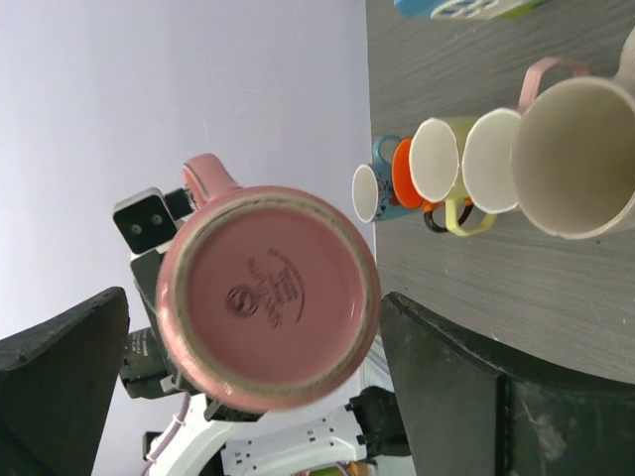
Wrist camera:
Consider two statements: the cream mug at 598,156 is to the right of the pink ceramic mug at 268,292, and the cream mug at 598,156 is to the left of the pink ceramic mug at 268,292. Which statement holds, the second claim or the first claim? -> the first claim
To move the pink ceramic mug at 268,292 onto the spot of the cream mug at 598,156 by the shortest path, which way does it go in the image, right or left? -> right
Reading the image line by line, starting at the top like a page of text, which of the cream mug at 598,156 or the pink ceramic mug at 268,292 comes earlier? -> the cream mug
